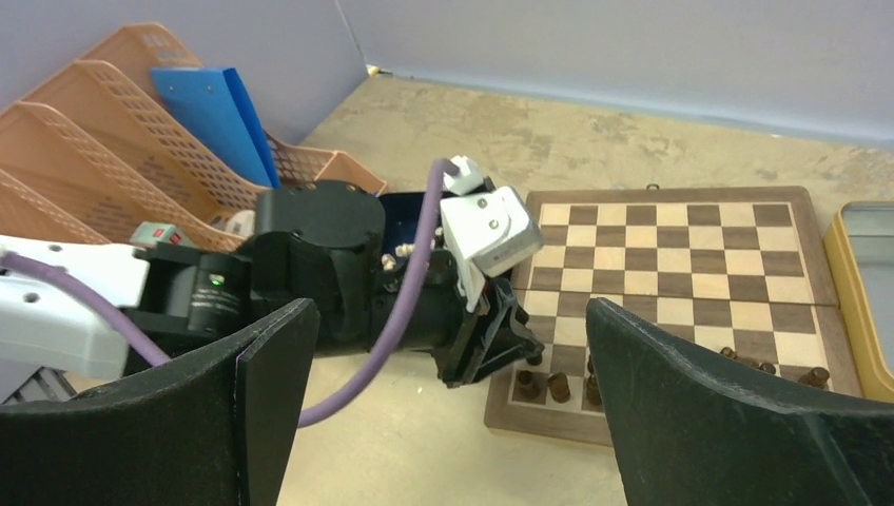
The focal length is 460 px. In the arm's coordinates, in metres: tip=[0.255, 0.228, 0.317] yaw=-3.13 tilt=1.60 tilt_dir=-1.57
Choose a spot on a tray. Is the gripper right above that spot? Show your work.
Tray: pixel (849, 255)
Going straight down, the gripper lands: below the picture
Offset right in the picture ≈ 0.272 m
Offset up in the picture ≈ 0.162 m
Picture right, in the arm's axes = (cos(yaw), sin(yaw)) = (cos(-3.13), sin(-3.13)) = (-1.000, -0.012)
Picture up, in the arm's axes = (-sin(yaw), cos(yaw)) = (0.012, -1.000)
Move = offset right × picture right + offset up × picture up = 0.272 × (-1.000, -0.012) + 0.162 × (0.012, -1.000) = (-0.270, -0.165) m
New position = tip + move = (0.255, 0.228) + (-0.270, -0.165) = (-0.015, 0.063) m
Distance to move = √((-0.270)² + (-0.165)²) = 0.316 m
Lined up (within 0.02 m)? 0.316 ≥ 0.02, so no
